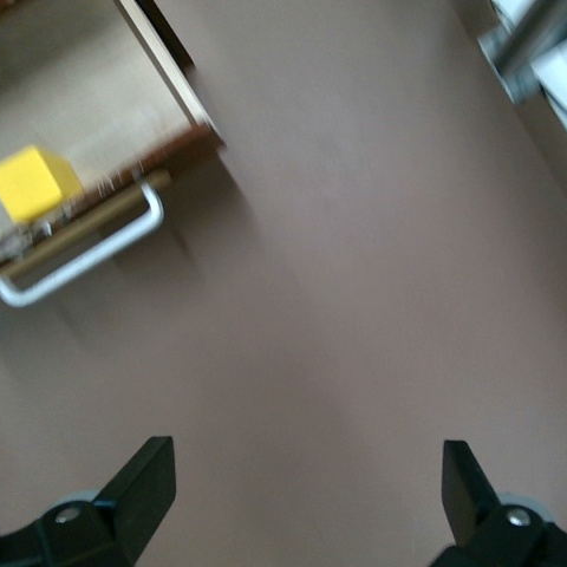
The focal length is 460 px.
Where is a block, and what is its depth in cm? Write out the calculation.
Location: (33, 183)
Endpoints: (0, 201), (66, 162)
Apparent size = √((66 − 0)² + (201 − 162)²) = 77 px
Actual size ≈ 6.4 cm
Depth = focal length × actual size / apparent size = 460 × 6.4 / 77 = 38.2 cm
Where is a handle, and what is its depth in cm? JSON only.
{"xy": [88, 260], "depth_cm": 40.1}
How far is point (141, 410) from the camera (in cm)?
57.5
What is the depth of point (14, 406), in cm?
57.0
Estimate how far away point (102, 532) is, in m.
0.102
